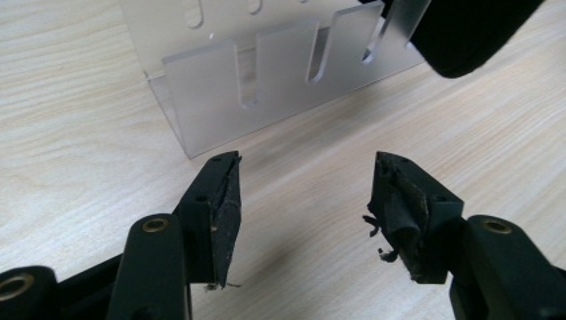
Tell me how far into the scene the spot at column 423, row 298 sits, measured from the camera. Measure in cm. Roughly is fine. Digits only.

14

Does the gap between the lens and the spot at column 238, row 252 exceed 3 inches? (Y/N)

Y.

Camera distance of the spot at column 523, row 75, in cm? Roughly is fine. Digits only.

24

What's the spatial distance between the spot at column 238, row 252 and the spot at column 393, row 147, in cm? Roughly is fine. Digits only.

11

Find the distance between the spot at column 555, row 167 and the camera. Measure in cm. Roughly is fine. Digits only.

19

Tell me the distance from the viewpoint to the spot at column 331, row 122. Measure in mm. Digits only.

183

